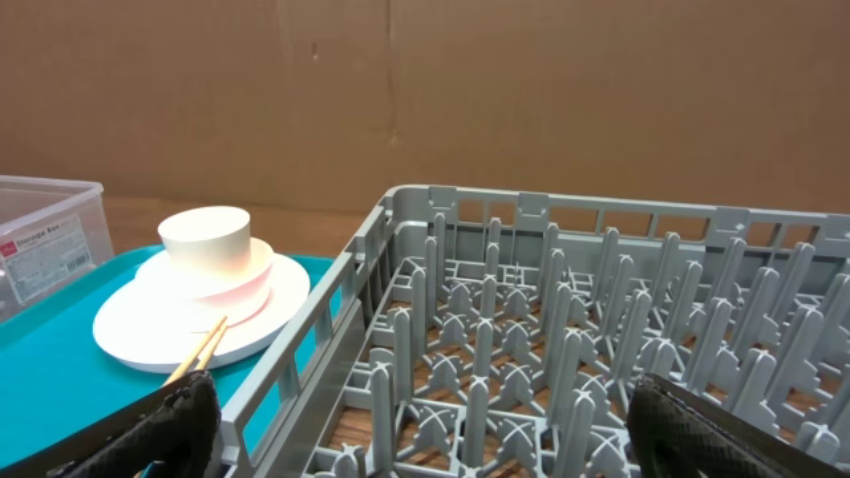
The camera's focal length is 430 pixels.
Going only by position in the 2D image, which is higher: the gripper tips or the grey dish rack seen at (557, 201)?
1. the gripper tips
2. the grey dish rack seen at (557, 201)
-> 2
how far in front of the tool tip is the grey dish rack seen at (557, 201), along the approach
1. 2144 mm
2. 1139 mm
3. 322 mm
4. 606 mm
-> 3
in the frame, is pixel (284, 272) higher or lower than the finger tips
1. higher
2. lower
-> 1
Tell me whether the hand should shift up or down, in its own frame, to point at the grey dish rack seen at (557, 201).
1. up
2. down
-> 2
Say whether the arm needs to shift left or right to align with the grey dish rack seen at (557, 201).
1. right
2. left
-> 1
